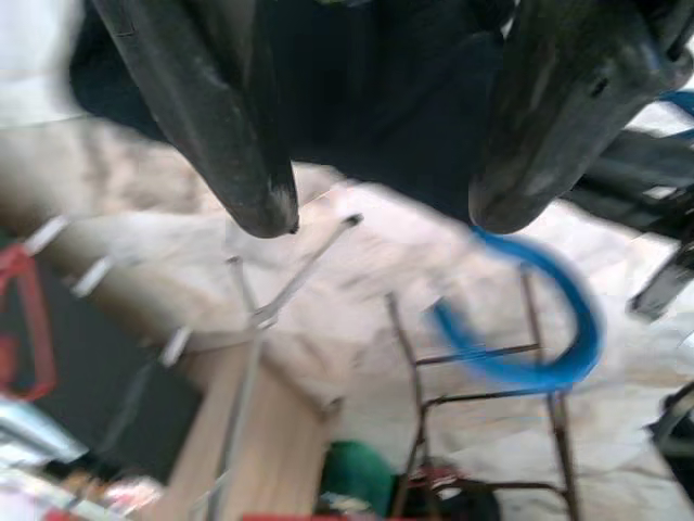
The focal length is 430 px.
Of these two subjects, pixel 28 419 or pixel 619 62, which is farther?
pixel 28 419

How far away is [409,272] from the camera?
116.9 centimetres

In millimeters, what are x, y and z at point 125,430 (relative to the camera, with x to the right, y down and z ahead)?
(-561, 414, 1083)

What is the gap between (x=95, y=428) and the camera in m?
1.02

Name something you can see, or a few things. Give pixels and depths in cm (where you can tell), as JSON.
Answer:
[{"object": "blue hook", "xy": [582, 350], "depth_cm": 12.0}, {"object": "garment", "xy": [378, 99]}]

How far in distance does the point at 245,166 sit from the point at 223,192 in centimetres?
1.1

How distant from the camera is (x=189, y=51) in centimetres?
6.7

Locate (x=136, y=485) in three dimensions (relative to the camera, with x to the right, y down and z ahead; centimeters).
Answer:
(-57.3, 59.7, 116.2)

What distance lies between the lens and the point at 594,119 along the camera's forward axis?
0.219ft

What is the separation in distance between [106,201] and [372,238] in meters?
0.69

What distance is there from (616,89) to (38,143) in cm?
124.2

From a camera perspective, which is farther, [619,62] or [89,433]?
[89,433]

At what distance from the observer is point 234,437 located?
2.820 feet

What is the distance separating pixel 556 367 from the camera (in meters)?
0.12

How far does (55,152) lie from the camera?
1.01 meters

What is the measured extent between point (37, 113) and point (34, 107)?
0.01 metres

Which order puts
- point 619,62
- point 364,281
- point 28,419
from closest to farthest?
point 619,62 → point 28,419 → point 364,281

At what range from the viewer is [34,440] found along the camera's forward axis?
0.96 meters
